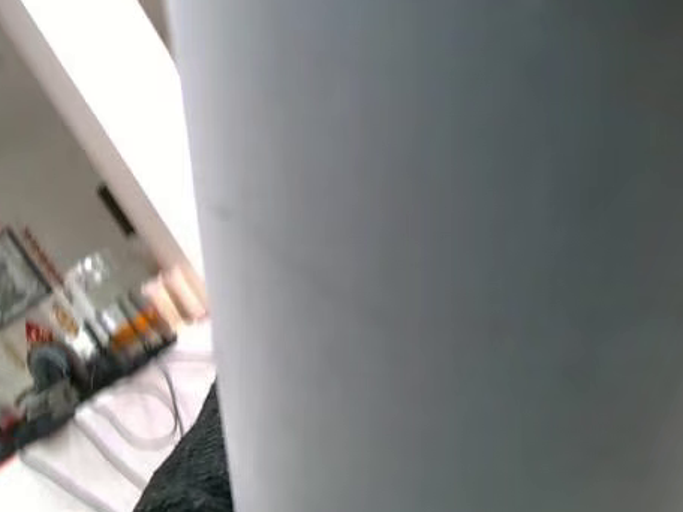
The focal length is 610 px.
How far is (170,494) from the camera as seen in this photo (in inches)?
2.68

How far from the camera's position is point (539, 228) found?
4.5 cm

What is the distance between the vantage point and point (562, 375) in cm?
4.9

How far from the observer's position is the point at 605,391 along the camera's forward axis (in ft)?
0.16

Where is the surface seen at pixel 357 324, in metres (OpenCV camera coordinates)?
(0.001, 0.006, 0.051)

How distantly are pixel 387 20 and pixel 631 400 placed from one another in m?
0.04

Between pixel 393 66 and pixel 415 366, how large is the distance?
0.94 inches

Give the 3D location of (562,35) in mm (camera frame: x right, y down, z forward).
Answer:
(15, -15, 42)

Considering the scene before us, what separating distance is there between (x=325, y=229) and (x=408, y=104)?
0.040 feet

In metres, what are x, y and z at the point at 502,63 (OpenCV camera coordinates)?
(0.011, -0.013, 0.043)

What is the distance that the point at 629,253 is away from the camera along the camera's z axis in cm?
4.5

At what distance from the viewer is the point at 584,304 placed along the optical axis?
4.7 centimetres

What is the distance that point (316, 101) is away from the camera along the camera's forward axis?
0.05 meters

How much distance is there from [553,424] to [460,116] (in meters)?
0.03

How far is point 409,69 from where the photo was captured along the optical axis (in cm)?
4.4

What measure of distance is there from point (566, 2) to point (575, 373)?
2.8 centimetres

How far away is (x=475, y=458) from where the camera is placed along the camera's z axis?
2.03 inches
